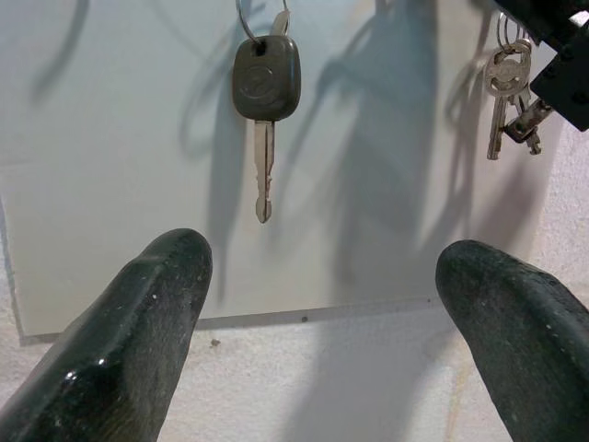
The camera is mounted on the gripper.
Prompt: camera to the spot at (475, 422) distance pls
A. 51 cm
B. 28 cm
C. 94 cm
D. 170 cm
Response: B.

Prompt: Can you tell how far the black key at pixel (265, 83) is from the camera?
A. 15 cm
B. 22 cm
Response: A.

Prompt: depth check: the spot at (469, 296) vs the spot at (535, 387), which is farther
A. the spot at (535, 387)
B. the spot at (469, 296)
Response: B.

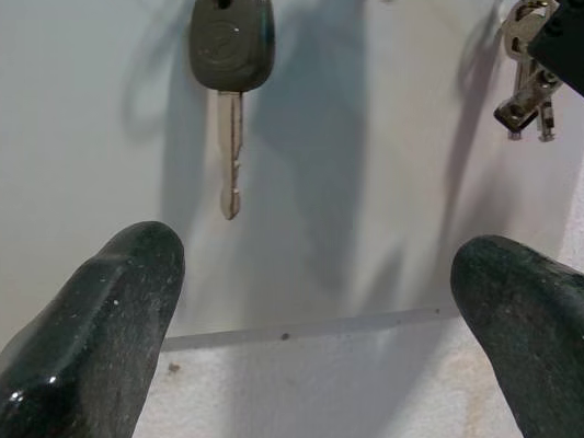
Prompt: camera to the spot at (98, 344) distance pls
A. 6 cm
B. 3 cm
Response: A.

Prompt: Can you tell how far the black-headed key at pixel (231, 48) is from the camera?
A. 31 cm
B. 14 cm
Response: B.

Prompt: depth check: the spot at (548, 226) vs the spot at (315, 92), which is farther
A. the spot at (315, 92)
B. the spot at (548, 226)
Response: B.

